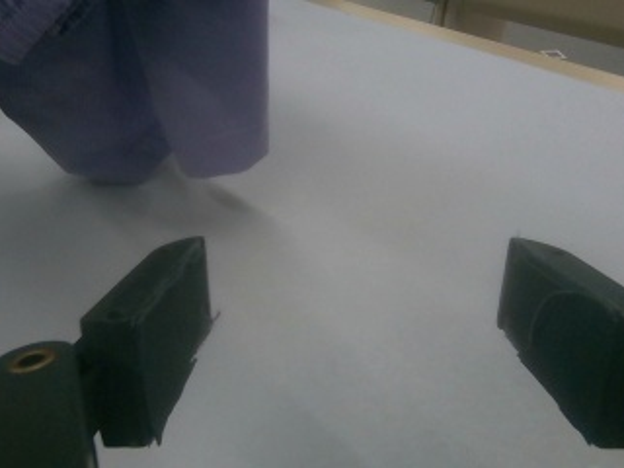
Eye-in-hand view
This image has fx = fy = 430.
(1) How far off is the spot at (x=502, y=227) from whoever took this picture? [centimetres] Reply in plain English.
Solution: The spot at (x=502, y=227) sits 24.2 cm from the camera.
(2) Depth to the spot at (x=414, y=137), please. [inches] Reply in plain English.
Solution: The distance from the camera to the spot at (x=414, y=137) is 12.3 in.
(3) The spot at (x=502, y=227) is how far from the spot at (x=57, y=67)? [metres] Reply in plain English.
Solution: A string stretched from the spot at (x=57, y=67) to the spot at (x=502, y=227) would measure 0.242 m.
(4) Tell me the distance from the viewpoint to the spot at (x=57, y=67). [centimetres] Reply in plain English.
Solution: The spot at (x=57, y=67) lies at roughly 19.5 cm from the camera.
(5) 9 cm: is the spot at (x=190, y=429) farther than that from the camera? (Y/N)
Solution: Y
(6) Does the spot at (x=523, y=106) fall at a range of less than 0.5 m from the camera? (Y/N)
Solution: Y
